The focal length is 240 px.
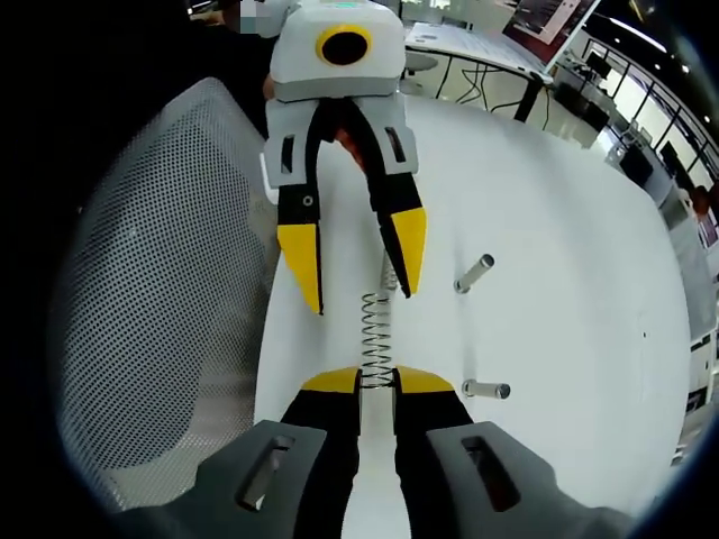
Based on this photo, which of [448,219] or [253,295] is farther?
[448,219]

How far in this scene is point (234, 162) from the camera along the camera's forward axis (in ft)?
0.62

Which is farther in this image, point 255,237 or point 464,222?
point 464,222

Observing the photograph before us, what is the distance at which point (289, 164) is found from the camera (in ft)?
0.38

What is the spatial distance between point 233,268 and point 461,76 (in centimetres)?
277.4

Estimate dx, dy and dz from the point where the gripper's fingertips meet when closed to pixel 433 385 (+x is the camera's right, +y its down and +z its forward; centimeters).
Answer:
(2.3, -1.2, -3.9)

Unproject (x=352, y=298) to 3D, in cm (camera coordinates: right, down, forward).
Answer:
(-1.5, 2.9, 21.3)

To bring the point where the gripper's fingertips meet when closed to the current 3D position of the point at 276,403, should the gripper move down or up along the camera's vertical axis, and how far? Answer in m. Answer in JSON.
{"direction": "down", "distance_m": 0.057}

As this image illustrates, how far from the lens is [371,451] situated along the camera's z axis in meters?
0.15

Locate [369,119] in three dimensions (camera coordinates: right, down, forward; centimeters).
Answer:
(0.0, -8.8, 12.4)

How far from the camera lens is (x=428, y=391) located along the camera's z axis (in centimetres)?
8.2

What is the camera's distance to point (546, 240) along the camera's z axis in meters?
0.25

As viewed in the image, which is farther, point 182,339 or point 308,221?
point 182,339

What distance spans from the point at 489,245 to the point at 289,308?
0.720ft

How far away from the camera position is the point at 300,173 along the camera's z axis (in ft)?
0.38

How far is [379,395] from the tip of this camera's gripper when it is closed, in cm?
6.9

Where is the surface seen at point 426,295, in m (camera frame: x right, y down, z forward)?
(0.054, 0.028, 0.216)

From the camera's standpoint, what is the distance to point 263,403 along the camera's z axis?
16.7 centimetres

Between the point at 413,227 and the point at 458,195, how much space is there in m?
0.18

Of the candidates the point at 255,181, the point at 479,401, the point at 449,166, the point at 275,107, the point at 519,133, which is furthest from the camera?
the point at 519,133

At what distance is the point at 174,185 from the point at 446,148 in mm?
346

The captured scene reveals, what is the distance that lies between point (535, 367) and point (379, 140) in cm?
24.8

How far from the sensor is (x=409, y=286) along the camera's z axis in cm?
13.0

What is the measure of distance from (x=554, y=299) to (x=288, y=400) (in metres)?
0.30

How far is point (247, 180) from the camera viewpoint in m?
0.21

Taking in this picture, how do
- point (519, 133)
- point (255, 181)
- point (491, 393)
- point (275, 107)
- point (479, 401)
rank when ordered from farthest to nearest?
point (519, 133), point (255, 181), point (479, 401), point (491, 393), point (275, 107)

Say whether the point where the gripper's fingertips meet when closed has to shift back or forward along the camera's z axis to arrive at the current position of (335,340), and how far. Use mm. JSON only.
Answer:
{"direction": "forward", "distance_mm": 71}
